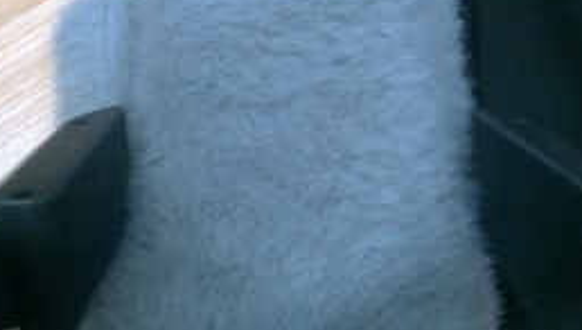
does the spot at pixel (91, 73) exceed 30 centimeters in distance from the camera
no

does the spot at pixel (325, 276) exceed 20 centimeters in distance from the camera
no

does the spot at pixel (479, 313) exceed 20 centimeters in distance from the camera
no

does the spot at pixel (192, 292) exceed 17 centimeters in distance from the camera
no

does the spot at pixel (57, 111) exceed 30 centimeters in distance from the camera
no

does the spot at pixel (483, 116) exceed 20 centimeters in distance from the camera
no

